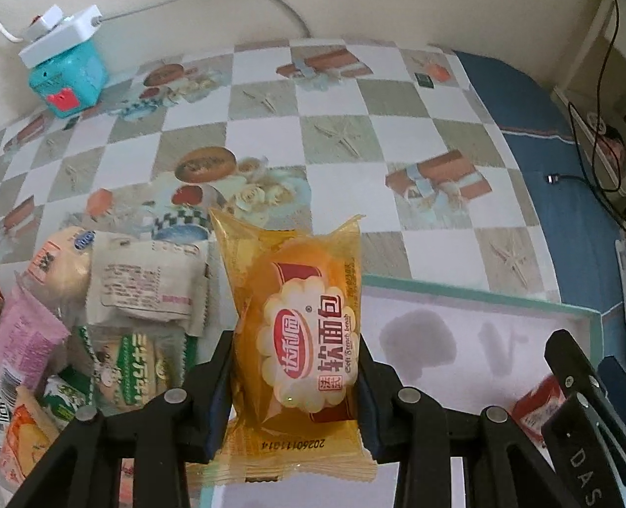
the spot at pixel <425, 102> depth (from camera) (millimeters):
280
pixel of the yellow soft-bread packet:
<304, 317>
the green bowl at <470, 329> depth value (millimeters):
not found
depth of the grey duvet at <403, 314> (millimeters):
not in view
nearest pick (the spot at pixel <192, 194>, the teal-rimmed box at <462, 290>):
teal-rimmed box at <462, 290>
